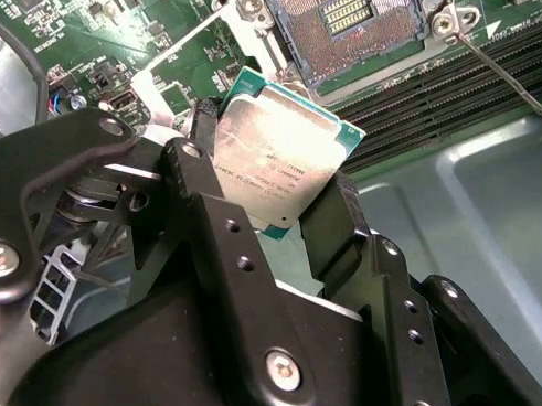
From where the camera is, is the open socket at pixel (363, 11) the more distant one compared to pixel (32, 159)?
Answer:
Yes.
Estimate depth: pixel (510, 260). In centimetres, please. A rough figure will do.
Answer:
Pixel (510, 260) sits about 18 centimetres away.
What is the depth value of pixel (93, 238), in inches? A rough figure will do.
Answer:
Somewhere near 11 inches.
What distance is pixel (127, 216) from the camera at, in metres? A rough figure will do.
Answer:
It's 0.11 metres away.
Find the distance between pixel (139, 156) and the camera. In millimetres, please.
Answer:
Pixel (139, 156) sits about 115 millimetres away.
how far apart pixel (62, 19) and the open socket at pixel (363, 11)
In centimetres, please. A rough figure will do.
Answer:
Somewhere around 13 centimetres.
